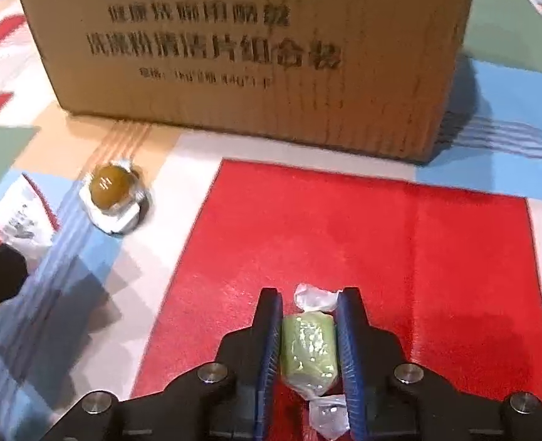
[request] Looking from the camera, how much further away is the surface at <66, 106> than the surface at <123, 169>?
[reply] Just about 4.6 centimetres.
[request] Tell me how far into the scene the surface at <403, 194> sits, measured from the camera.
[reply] The depth is 17.1 centimetres.
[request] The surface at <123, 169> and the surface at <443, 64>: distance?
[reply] About 14.9 centimetres apart.
